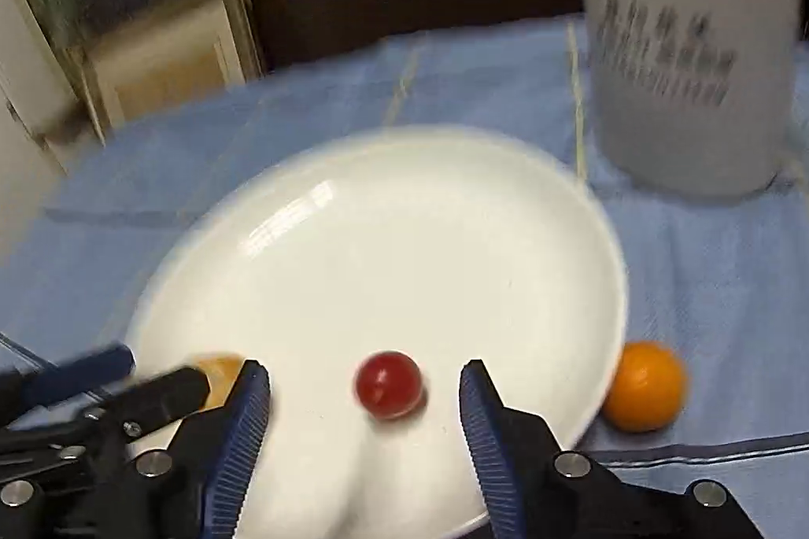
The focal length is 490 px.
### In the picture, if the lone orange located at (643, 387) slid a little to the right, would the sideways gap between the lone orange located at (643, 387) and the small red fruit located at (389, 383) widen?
Yes.

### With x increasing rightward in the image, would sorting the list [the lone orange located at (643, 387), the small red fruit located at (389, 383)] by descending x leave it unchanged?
Yes.

